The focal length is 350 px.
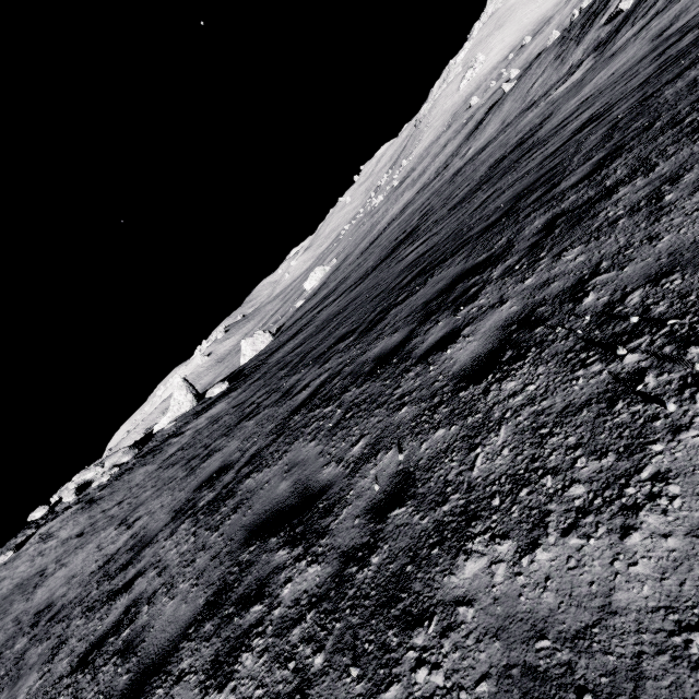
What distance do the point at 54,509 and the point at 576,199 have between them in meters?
24.7

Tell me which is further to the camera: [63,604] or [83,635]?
[63,604]

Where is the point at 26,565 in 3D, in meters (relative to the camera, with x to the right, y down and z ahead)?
(-11.90, 7.95, 12.88)

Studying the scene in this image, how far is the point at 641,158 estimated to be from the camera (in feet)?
13.4

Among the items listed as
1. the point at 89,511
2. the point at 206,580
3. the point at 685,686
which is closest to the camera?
the point at 685,686

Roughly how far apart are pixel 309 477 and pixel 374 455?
961mm

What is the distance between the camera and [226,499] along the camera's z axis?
201 inches

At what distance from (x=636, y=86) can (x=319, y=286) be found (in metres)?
53.6

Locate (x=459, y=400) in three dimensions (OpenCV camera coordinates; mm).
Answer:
(885, 410, 2818)

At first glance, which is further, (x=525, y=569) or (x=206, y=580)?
(x=206, y=580)

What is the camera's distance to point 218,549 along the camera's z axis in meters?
3.88

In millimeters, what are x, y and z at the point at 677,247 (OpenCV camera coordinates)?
(2241, -697, 2387)

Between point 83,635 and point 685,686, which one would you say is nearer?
point 685,686

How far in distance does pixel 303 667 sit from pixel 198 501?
5013 mm

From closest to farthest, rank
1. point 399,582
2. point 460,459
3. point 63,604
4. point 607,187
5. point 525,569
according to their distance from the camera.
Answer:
point 525,569, point 399,582, point 460,459, point 607,187, point 63,604

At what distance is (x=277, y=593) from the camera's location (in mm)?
2521

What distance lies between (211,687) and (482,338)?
336 cm

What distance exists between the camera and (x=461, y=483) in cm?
210

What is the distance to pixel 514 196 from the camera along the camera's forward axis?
26.0ft

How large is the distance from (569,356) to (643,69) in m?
13.7

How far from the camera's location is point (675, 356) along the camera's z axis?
1.75 metres

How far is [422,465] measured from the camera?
8.20 ft

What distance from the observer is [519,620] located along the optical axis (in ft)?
4.39
